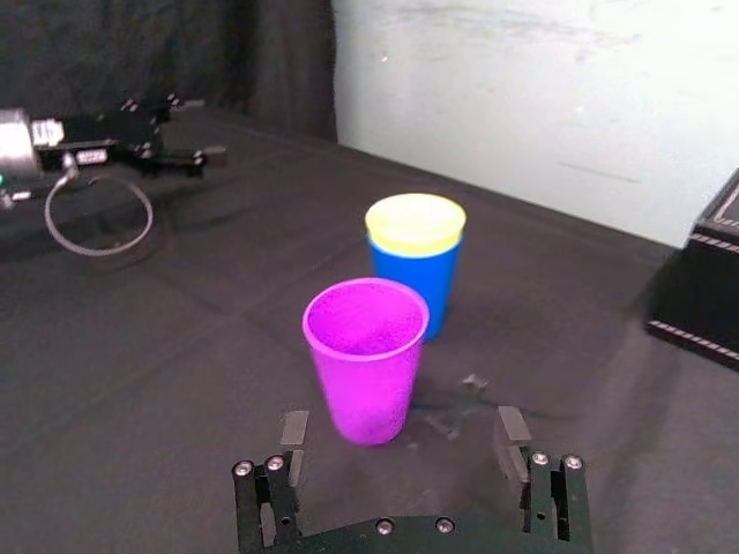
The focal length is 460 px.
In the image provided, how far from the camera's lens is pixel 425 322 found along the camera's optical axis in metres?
0.229

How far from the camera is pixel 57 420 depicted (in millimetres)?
280

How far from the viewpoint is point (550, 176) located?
2.483 ft

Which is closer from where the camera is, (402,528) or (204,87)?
(402,528)

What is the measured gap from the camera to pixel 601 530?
8.77 inches

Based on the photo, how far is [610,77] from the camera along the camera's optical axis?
0.631 metres

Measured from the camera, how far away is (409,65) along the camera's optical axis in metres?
0.854

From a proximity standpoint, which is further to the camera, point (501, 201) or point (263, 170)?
point (263, 170)

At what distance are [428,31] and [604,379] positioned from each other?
0.708m

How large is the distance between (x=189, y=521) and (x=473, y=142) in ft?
2.507

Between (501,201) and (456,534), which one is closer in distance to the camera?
(456,534)

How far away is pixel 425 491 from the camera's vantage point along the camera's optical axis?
0.241m

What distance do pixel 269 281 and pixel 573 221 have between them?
1.050 feet

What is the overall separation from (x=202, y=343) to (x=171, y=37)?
0.667m

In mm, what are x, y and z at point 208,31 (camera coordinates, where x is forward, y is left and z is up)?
(794, 291, 446)

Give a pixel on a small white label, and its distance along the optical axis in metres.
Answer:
(91, 154), 0.385 metres

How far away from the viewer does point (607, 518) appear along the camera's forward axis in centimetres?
22.7

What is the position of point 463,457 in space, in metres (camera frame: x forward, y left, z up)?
(0.257, -0.051, -0.098)
